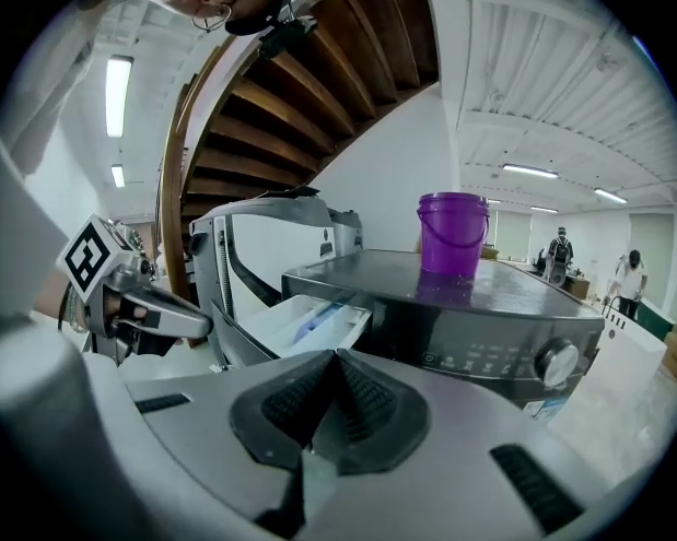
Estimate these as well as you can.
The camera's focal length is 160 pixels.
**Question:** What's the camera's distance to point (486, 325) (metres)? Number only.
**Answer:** 0.158

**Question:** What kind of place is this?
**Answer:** A large white indoor room with a wooden staircase

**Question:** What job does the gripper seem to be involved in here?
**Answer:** Possibly operating or loading a washing machine

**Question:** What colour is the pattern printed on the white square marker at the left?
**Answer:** Black

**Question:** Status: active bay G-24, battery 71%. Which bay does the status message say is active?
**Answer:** The active bay is G-24.

